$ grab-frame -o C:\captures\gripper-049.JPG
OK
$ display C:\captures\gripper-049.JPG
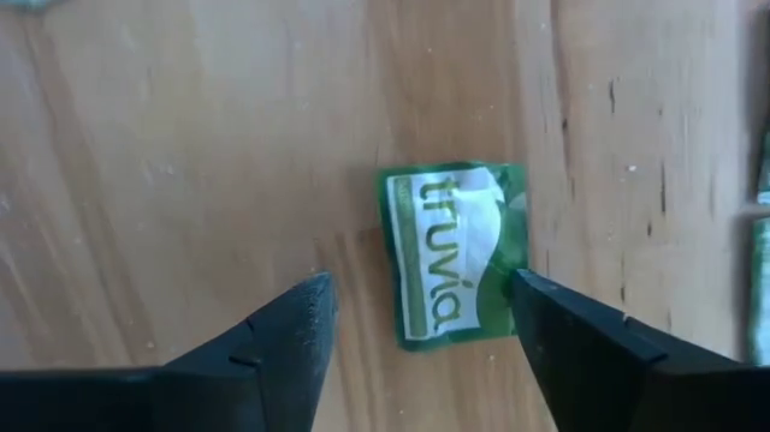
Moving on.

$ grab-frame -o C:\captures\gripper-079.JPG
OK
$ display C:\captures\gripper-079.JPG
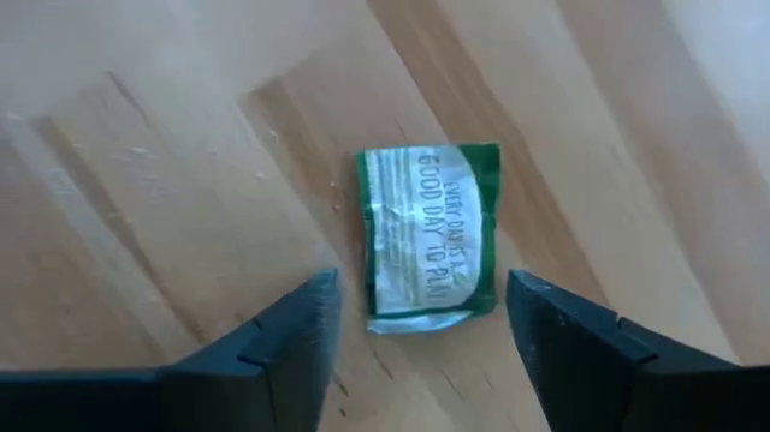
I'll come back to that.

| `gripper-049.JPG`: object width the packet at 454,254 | 4 cm. |
